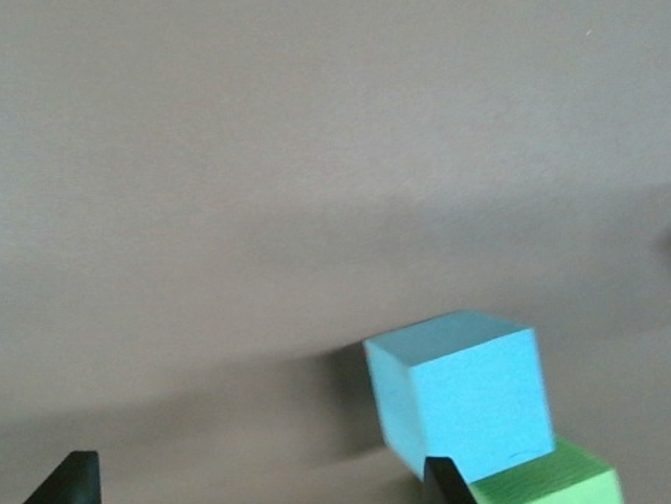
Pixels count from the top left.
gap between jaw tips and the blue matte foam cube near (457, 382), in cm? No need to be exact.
10

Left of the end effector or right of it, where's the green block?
right

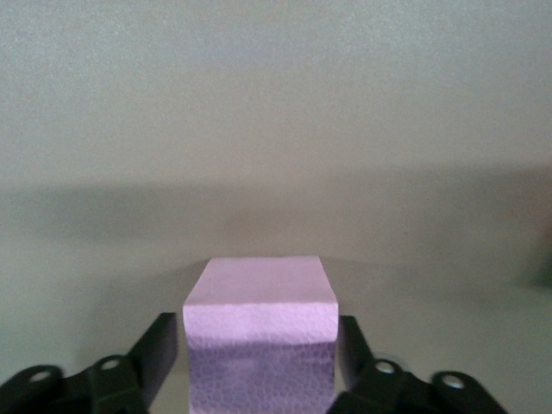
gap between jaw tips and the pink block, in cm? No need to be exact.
5

